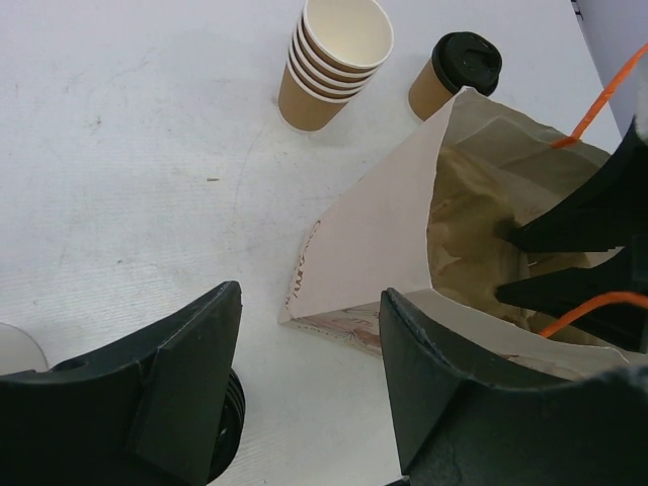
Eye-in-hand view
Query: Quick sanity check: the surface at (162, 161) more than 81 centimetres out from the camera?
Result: no
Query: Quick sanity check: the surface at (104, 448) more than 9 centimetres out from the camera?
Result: no
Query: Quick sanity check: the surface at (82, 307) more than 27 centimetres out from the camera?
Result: yes
